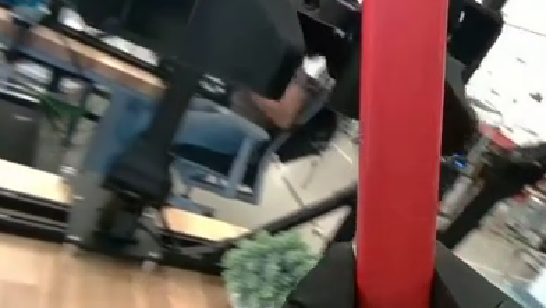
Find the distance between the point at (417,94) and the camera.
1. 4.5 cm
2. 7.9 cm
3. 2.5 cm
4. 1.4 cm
2
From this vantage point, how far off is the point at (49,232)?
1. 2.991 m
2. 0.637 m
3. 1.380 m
2
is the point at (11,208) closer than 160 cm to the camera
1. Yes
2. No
1
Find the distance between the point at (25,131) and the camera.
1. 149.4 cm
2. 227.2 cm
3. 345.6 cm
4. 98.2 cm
2
